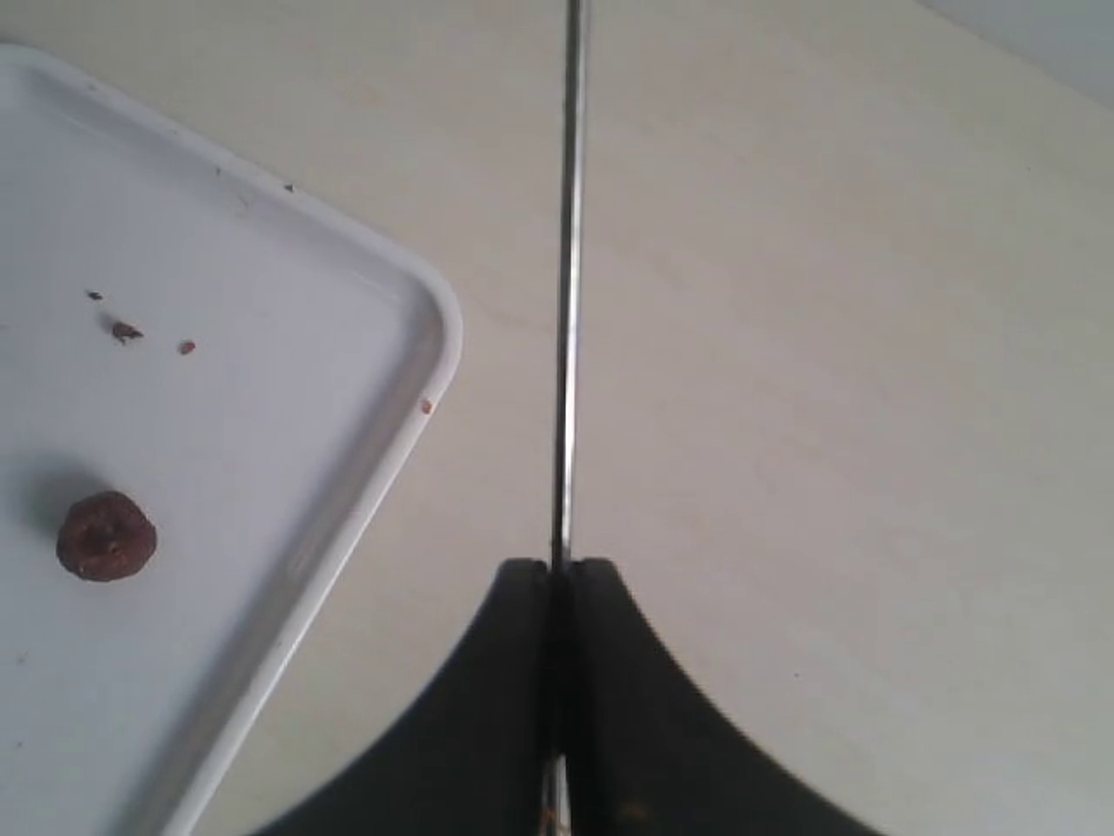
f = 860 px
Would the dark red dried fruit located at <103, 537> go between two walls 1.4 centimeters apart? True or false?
false
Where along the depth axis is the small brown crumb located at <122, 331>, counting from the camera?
The camera is 26.1 centimeters from the small brown crumb located at <122, 331>.
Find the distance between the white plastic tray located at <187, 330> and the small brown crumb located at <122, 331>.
Best guess: 1.8 centimeters.
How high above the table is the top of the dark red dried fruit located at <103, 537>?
Its top is 2.0 centimeters up.
